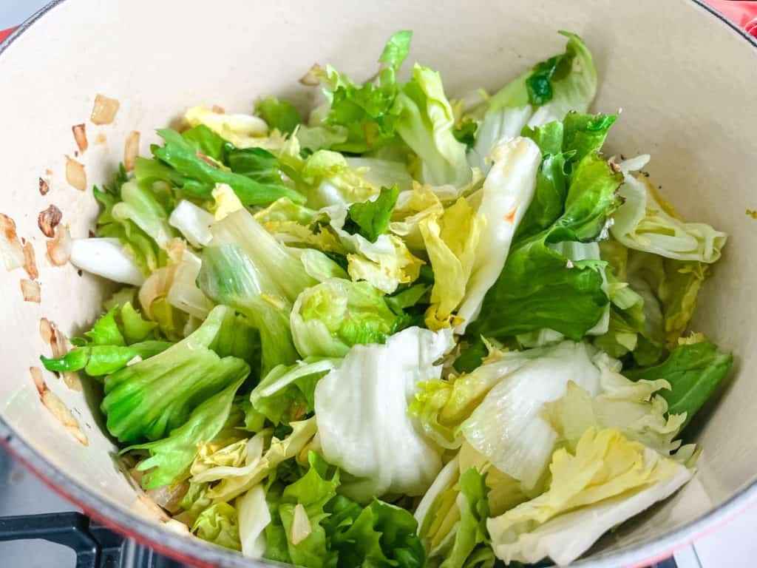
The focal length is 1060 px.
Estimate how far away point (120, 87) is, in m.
0.401
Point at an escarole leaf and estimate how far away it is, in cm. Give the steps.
Pixel: (500, 218)
Opposite edges: (463, 332), (524, 137)
Span in the image = √((524 − 463)² + (332 − 137)²) = 204 px
Actual span ≈ 6.8 cm
Depth = focal length × actual span ÷ span in the image = 1060 × 6.8 ÷ 204 = 35.3 cm
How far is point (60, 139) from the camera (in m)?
0.379
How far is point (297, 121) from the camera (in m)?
0.456
